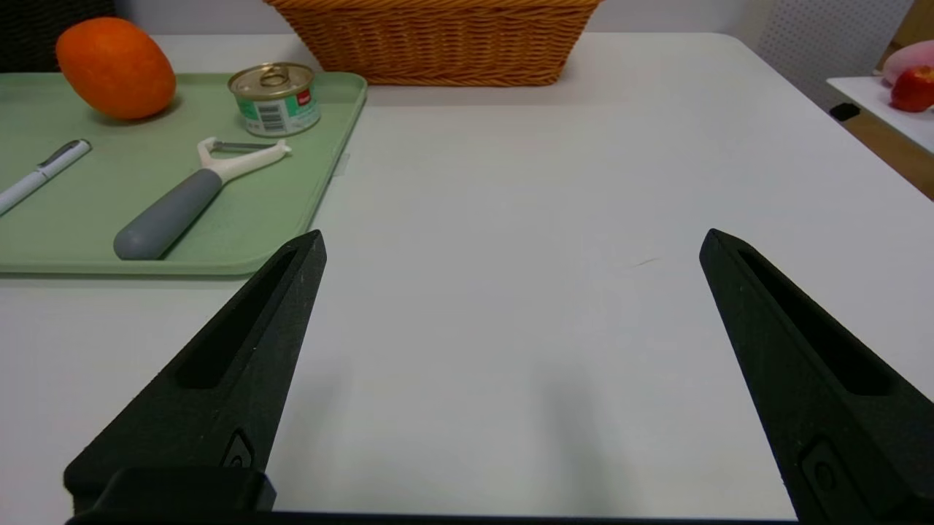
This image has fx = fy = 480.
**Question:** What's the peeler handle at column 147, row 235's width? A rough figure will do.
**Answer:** My estimate is 0.02 metres.

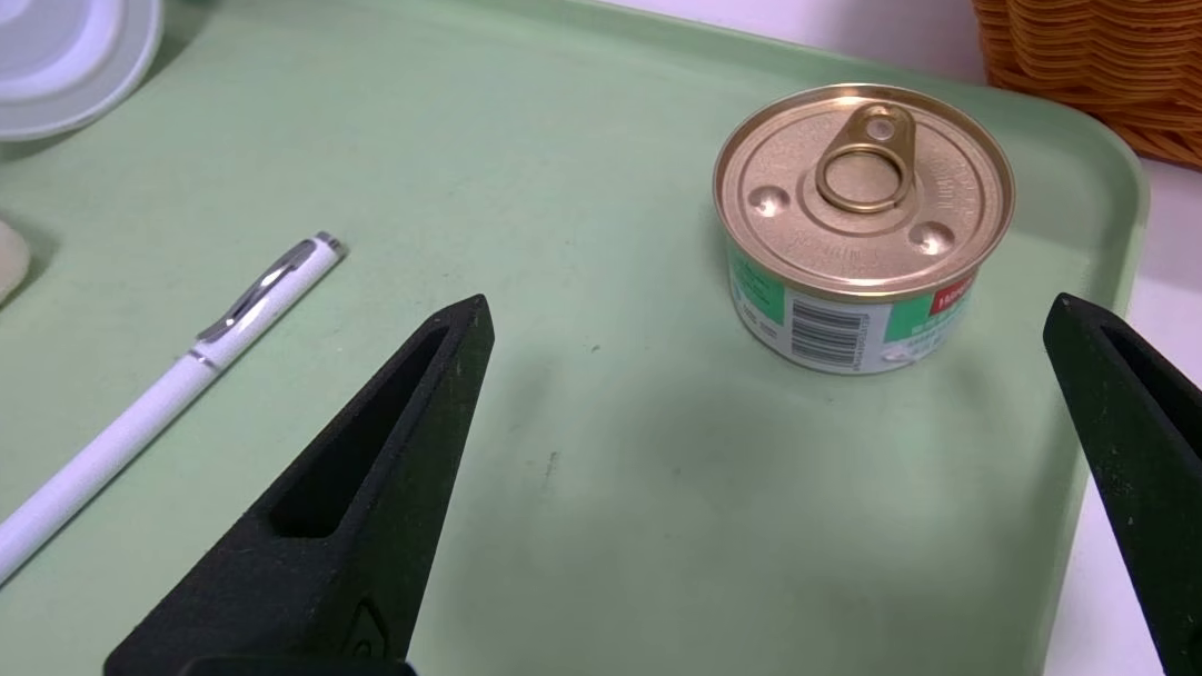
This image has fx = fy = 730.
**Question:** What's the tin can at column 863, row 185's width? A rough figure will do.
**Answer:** My estimate is 0.06 metres.

